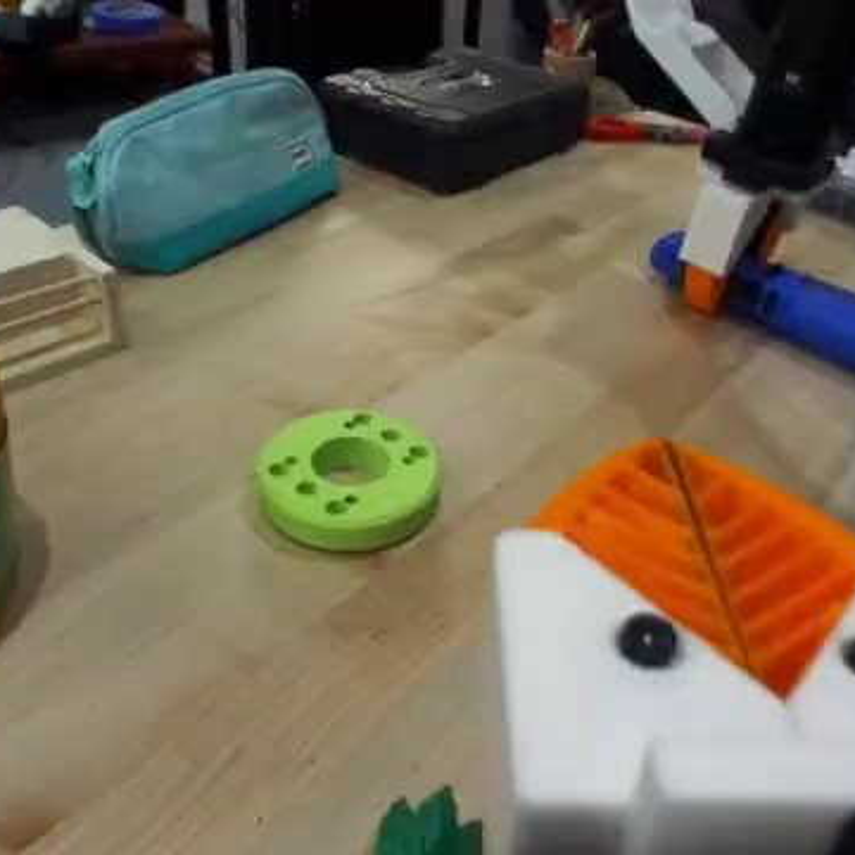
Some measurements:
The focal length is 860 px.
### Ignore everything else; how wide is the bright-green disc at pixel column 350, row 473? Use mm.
85 millimetres

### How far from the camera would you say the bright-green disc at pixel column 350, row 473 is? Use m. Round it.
0.44 metres

